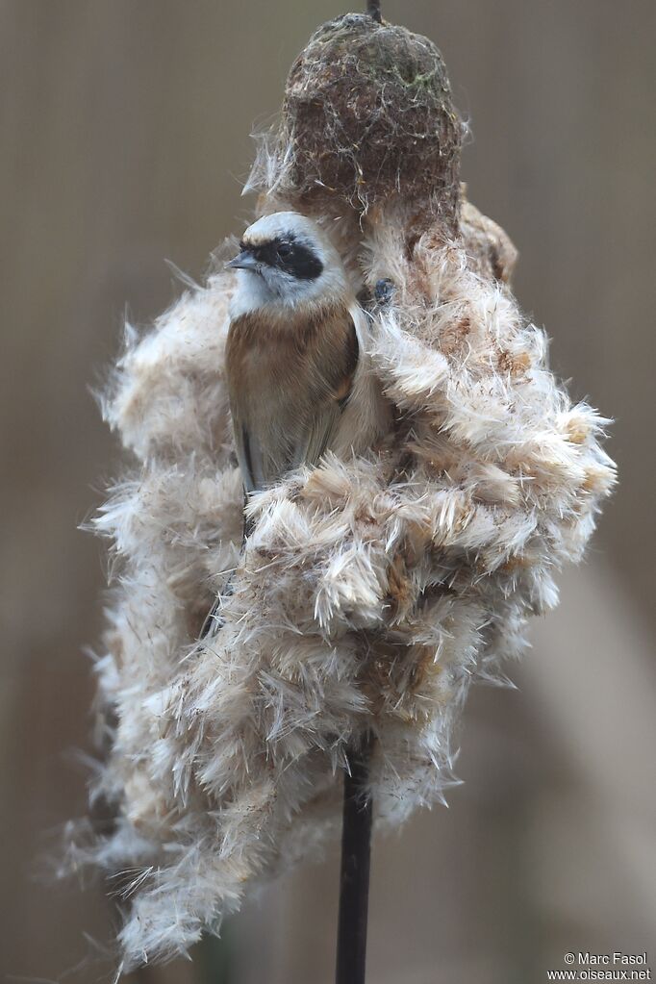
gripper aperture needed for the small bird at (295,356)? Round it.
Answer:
Close to 3 cm.
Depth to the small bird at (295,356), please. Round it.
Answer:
I'd say 25 cm.
